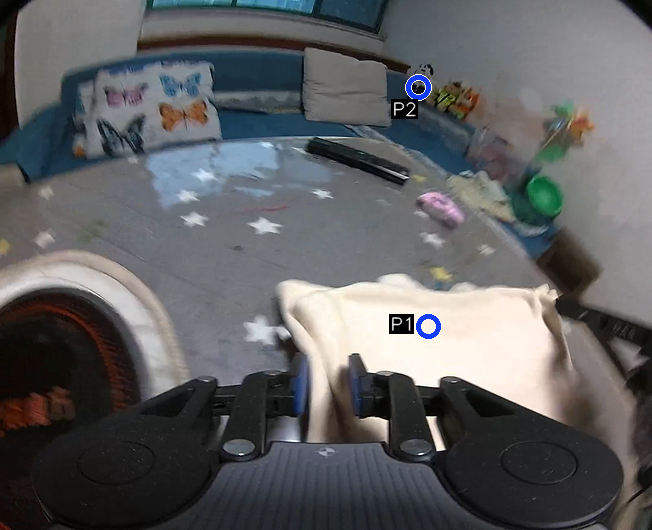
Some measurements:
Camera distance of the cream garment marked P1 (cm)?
Roughly 22.3 cm.
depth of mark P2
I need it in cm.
I'd estimate 181.5 cm.
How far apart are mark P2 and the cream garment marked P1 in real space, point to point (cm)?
roughly 226.8 cm
